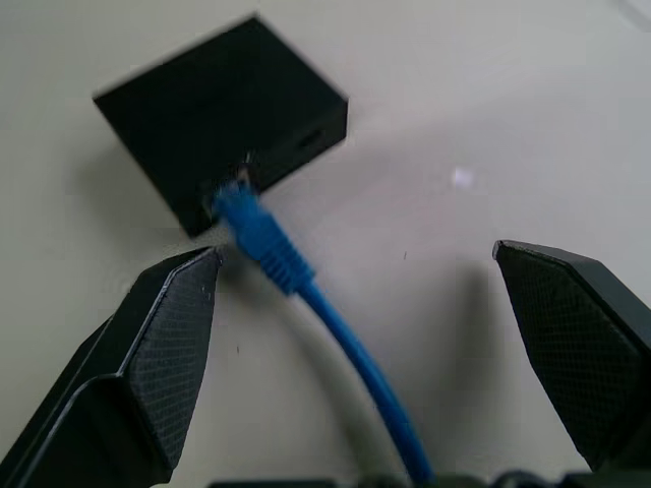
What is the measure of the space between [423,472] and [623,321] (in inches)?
1.83

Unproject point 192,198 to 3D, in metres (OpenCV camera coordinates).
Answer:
(-0.032, -0.011, 0.100)

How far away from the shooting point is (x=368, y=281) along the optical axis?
107 mm

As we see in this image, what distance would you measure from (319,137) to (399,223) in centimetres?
3.4

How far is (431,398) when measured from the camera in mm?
93

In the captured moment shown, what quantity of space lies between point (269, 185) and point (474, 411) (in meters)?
0.08

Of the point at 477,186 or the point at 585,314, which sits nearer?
the point at 585,314

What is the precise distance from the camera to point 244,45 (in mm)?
121

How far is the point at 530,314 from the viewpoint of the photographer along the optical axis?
85 mm

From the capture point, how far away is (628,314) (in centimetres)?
6.2

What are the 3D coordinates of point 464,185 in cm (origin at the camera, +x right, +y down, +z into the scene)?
(4.3, -1.7, 12.0)

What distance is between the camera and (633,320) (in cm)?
6.1

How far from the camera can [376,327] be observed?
0.10m

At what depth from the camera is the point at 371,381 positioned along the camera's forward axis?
0.09 meters

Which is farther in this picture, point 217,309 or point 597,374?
point 217,309

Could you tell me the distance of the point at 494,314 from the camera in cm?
10.2

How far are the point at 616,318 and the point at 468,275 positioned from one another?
0.153 feet

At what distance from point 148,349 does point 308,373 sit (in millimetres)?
45

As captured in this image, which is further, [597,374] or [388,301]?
[388,301]

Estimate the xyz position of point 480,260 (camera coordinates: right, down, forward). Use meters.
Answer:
(0.044, 0.005, 0.109)
